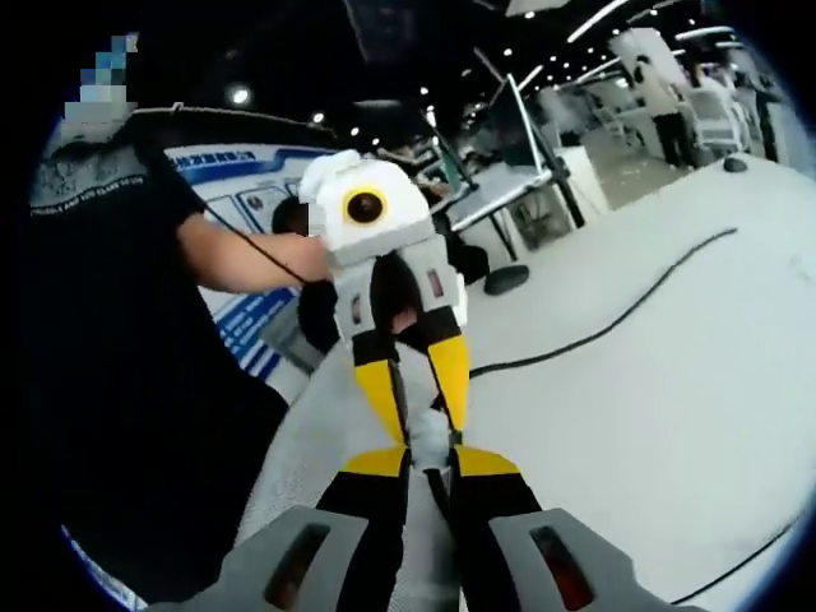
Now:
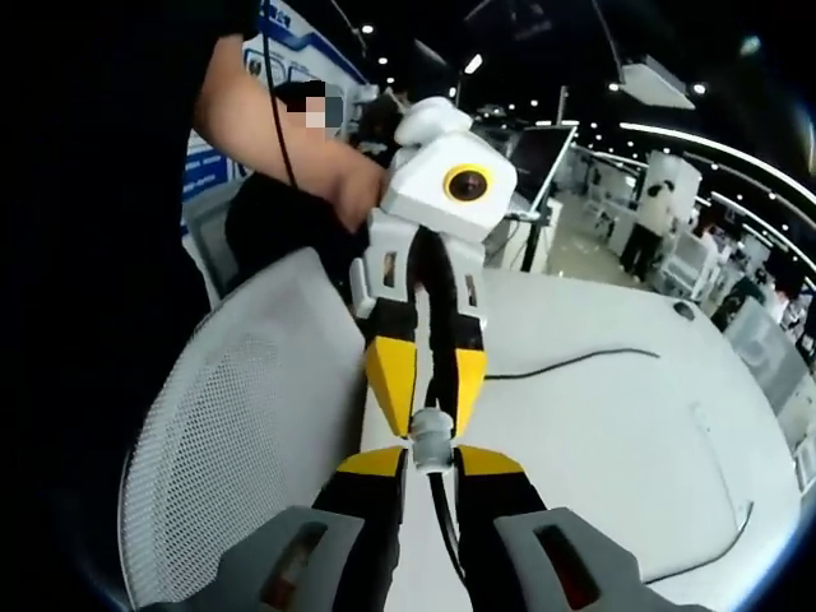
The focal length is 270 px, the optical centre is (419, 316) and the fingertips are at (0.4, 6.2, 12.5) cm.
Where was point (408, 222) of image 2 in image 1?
[363, 261]
